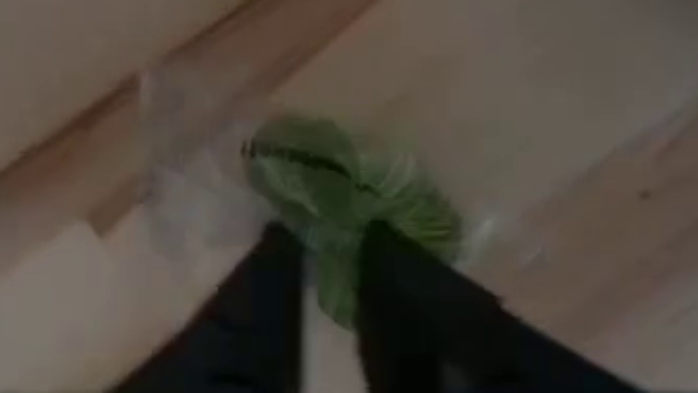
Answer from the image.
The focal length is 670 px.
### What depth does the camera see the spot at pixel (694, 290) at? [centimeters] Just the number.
12.6

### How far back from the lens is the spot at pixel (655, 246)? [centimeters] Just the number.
12.2

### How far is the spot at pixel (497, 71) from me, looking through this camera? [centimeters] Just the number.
10.8

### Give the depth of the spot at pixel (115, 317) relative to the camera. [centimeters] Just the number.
11.7

